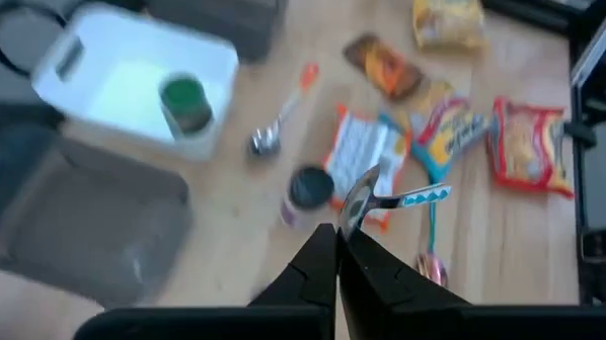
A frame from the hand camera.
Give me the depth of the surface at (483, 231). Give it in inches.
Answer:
approximately 17.6 in
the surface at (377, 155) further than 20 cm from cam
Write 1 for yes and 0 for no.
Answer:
1
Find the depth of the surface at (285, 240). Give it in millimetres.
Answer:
approximately 403 mm
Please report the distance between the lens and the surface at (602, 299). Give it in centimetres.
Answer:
approximately 42.1 cm
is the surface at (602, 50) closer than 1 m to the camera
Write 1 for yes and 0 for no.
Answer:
1
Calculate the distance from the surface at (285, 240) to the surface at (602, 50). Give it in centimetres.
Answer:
approximately 63.7 cm
